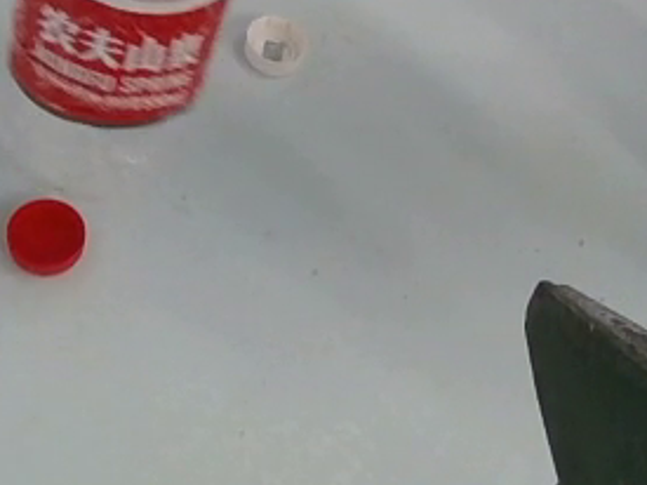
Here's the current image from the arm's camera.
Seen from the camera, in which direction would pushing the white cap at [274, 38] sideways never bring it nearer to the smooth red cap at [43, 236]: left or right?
right
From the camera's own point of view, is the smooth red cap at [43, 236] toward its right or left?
left
